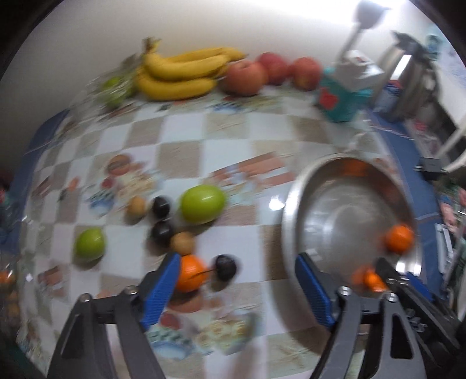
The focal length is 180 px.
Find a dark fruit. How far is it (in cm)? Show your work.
Position in the image: (225, 267)
Edge pixels: (220, 254), (230, 280)
Apparent span = √((230 − 220)² + (280 − 254)²) = 28 px
Actual span ≈ 2.7 cm
Depth = focal length × actual span ÷ apparent span = 180 × 2.7 ÷ 28 = 17.4 cm
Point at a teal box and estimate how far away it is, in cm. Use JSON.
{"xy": [340, 104], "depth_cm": 23.4}
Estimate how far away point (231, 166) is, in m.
0.22
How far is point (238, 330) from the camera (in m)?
0.15
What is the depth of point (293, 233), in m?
0.16
